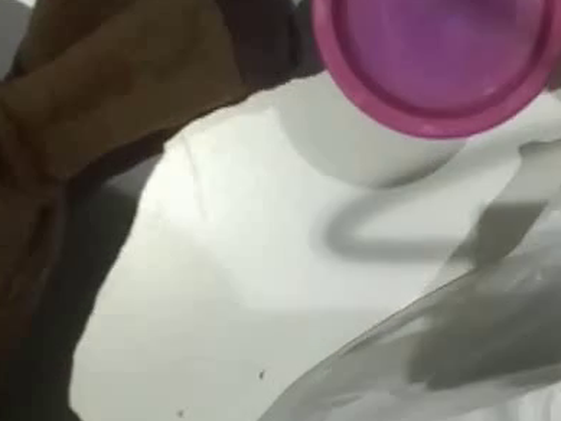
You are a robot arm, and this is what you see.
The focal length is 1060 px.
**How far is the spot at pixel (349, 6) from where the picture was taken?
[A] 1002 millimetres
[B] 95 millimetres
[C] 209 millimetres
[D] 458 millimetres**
[C]

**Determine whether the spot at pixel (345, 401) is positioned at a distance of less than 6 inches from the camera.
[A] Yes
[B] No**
[B]

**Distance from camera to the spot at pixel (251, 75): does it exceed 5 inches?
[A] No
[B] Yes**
[B]

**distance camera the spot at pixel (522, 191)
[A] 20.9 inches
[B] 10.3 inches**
[B]

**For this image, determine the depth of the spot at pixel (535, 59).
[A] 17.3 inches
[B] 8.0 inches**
[B]

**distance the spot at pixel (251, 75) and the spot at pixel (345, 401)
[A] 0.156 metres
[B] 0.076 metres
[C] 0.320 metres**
[B]

